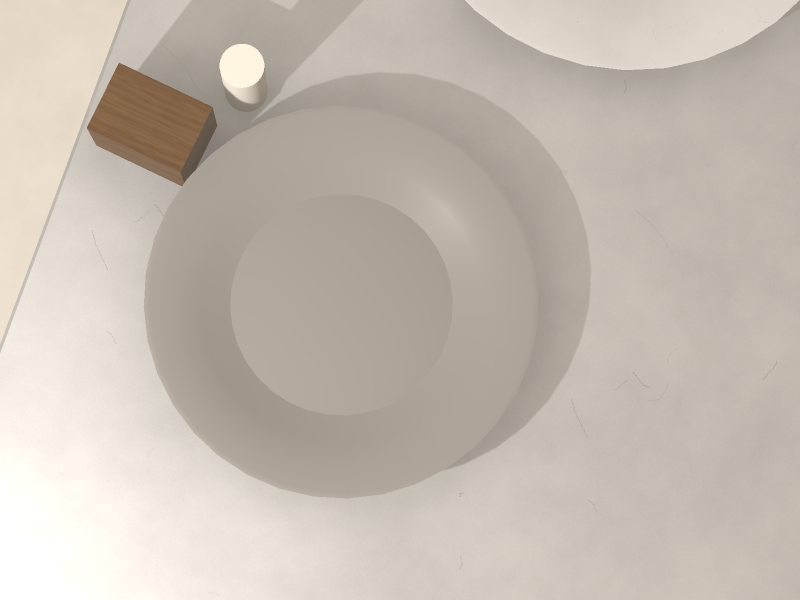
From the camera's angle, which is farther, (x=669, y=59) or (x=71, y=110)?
(x=71, y=110)

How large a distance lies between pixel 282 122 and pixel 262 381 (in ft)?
0.453

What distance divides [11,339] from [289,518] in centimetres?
17.6

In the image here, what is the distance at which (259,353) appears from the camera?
1340 mm

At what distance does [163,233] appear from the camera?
4.352 feet

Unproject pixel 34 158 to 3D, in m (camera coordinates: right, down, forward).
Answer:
(-0.287, -0.111, 1.977)

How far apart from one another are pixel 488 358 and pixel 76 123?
2.410 ft

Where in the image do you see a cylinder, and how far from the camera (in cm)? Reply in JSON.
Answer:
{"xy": [244, 77], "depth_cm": 129.1}

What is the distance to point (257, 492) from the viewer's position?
4.384ft

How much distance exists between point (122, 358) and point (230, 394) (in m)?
0.062

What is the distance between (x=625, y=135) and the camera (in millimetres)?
1363

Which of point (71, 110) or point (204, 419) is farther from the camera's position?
point (71, 110)

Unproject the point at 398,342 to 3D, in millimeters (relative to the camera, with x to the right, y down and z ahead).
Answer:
(-1, 23, 1343)

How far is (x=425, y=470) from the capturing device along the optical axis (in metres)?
1.317

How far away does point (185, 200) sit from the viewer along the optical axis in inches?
52.36

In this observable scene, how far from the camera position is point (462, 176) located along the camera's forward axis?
4.391 feet

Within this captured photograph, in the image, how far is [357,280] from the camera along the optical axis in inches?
52.99
